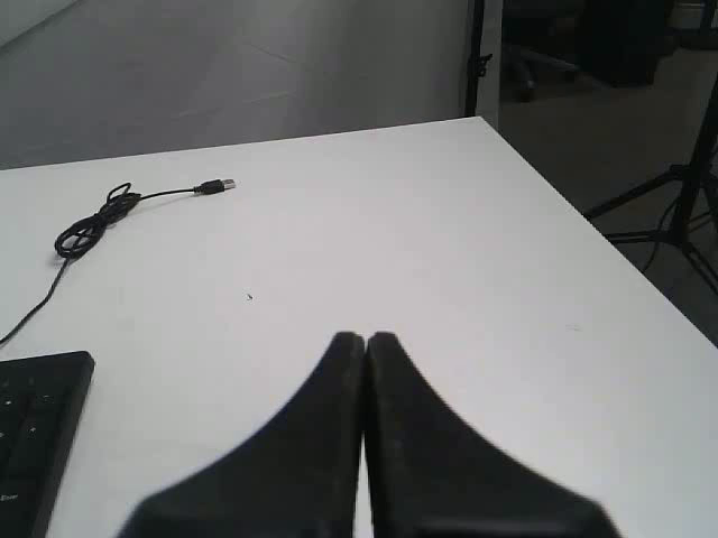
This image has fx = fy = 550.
Input: Which is the more faraway one, pixel (310, 401) or the dark tripod stand @ (684, 189)?
Output: dark tripod stand @ (684, 189)
Input: Which is the more faraway one, pixel (195, 254) or pixel (236, 83)?
Output: pixel (236, 83)
Input: Which is the more faraway one, pixel (101, 266) or pixel (57, 458)?
Output: pixel (101, 266)
Input: From this vantage point, how far off is pixel (31, 257) in inches?
Output: 18.6
Input: Using depth, how far is the dark tripod stand @ (684, 189) from pixel (236, 83) in inches?
Output: 38.7
Input: Now find how far pixel (310, 401) is from pixel (195, 254). (Unit: inches)
Output: 15.9
Input: Say the depth of pixel (112, 293). (Unit: inches)
Output: 16.9
